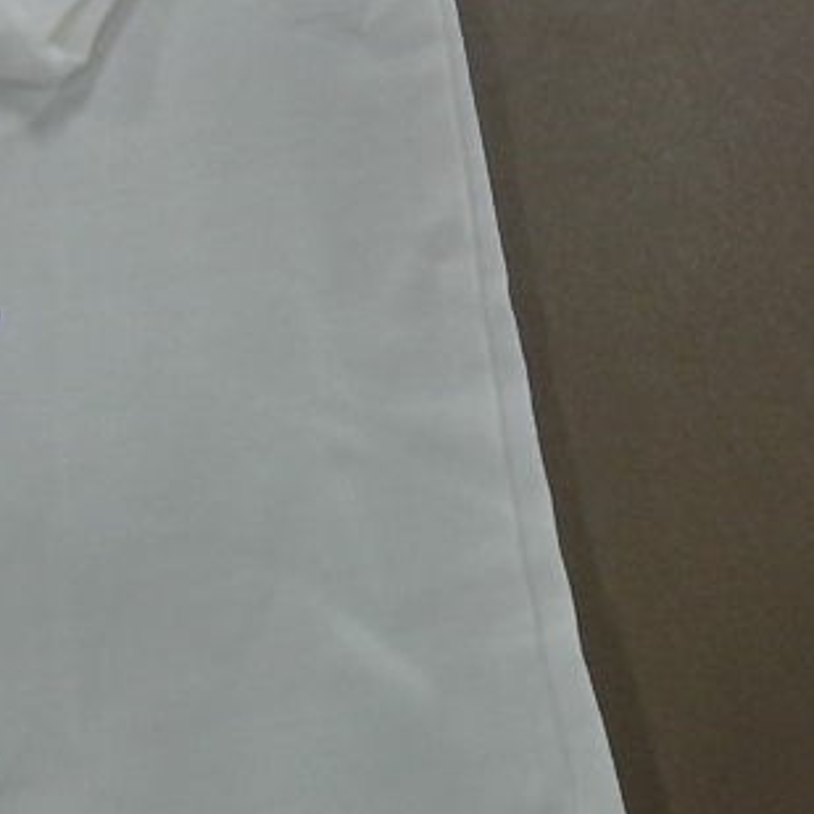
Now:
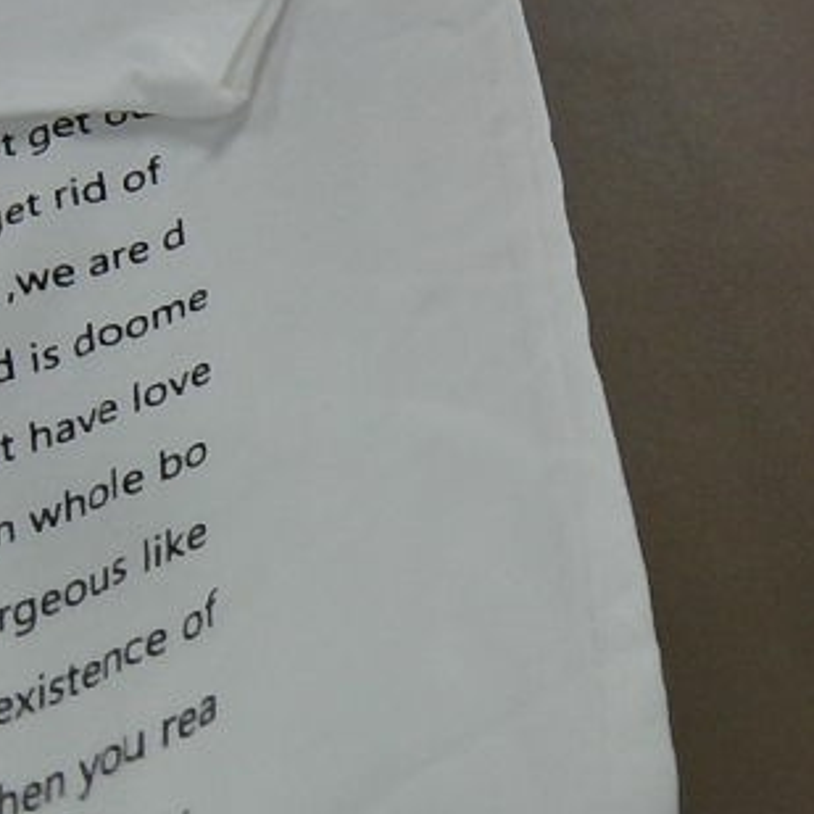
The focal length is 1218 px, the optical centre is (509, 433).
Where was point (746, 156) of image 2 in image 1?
[805, 155]
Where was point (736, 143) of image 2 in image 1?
[790, 138]
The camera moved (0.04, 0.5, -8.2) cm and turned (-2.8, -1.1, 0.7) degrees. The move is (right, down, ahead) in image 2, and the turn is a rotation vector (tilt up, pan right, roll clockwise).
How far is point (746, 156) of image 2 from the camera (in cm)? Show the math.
Same point in image 1: (805, 155)
Lens distortion: small
Corrected for the turn = (805, 155) rotated by (2.8, 1.1, -0.7) degrees = (830, 86)
Parallax in x = 830 − 746 = 84 px
Pixels from centre = 830 − 509 = 321 px
Depth = (focal length × move right − pixels from centre × move ahead) ÷ parallax = (1218 × 0.04 − 321 × (-8.2)) ÷ 84 = (48.72 − (-2632.2)) ÷ 84 = 2680.92 ÷ 84 = 31.9 cm
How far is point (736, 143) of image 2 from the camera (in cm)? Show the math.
Same point in image 1: (790, 138)
Lens distortion: small
Corrected for the turn = (790, 138) rotated by (2.8, 1.1, -0.7) degrees = (815, 69)
Parallax in x = 815 − 736 = 79 px
Pixels from centre = 815 − 509 = 306 px
Depth = (focal length × move right − pixels from centre × move ahead) ÷ parallax = (1218 × 0.04 − 306 × (-8.2)) ÷ 79 = (48.72 − (-2509.2)) ÷ 79 = 2557.92 ÷ 79 = 32.4 cm
